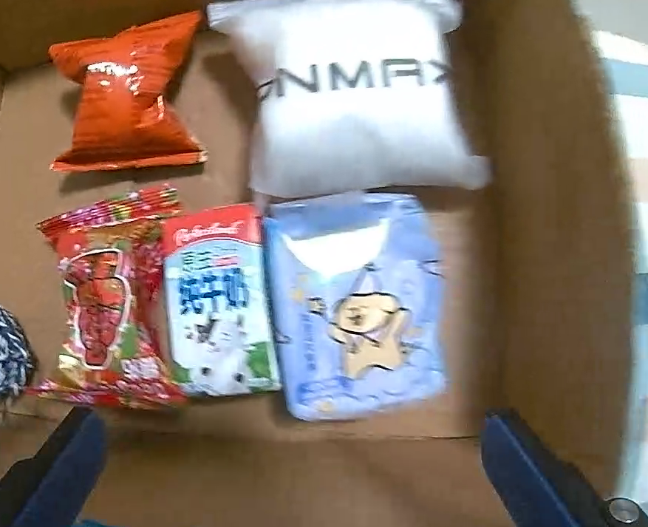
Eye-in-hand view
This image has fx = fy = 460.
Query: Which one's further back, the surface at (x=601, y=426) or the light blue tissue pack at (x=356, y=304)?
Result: The light blue tissue pack at (x=356, y=304)
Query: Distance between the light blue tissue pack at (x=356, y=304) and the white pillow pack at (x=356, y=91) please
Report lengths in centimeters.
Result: 9.2 cm
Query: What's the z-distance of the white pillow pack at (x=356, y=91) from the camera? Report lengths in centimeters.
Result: 18.0 cm
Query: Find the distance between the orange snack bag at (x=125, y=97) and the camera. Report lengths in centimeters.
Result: 20.1 cm
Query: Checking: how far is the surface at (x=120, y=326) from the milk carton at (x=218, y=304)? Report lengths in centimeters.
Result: 4.6 cm
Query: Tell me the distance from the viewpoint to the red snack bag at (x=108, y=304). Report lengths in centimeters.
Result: 19.1 cm
